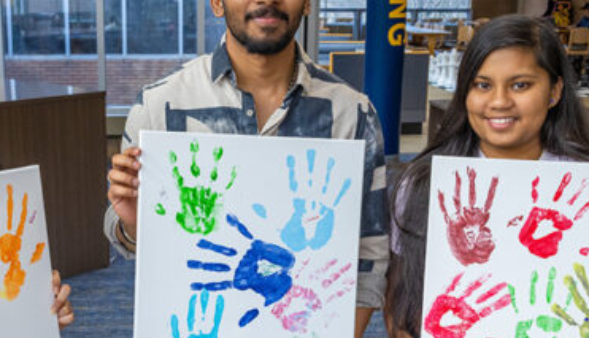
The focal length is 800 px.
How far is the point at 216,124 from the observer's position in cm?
146

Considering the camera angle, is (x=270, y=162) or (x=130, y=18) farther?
(x=130, y=18)

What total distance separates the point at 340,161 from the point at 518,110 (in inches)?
13.8

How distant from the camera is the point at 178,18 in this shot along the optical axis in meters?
7.53

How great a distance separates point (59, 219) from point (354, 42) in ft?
30.2

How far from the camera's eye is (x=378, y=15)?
5.95m

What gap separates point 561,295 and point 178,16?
21.8 feet

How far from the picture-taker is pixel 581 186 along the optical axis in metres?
1.27

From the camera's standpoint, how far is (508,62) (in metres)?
1.42

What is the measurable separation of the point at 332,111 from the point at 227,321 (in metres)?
0.44

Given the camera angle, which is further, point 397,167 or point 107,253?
point 107,253

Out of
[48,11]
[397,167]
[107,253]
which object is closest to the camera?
[397,167]

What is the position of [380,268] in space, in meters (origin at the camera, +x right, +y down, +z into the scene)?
(0.16, 0.19, 1.48)

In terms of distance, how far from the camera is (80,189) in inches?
167

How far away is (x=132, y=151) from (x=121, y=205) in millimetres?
139

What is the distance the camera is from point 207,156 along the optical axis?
1266mm

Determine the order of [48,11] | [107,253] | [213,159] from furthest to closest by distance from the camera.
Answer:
[48,11]
[107,253]
[213,159]

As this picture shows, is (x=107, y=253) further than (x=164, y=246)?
Yes

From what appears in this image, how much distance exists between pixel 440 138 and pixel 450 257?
1.06ft

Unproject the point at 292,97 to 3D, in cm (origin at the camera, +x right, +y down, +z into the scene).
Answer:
(0, -13, 147)

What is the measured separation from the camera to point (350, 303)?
4.36 feet

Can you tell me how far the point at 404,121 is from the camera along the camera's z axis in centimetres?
872

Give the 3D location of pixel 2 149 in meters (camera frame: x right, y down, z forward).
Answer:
(-1.40, -0.09, 3.74)
